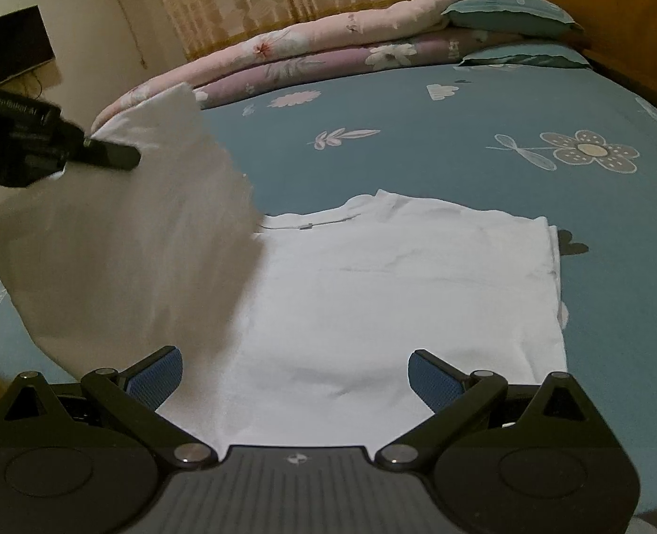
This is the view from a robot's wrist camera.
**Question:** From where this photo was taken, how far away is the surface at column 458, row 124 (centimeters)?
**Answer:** 51.1 centimeters

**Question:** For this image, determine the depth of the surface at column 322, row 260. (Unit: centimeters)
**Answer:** 31.4 centimeters

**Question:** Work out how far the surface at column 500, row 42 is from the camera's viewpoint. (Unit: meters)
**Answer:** 0.833 meters

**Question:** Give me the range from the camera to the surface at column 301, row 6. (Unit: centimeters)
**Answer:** 208.2 centimeters

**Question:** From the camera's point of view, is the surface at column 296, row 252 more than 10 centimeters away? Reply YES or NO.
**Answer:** YES

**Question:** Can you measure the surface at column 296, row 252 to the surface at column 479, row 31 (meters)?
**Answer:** 1.020 meters

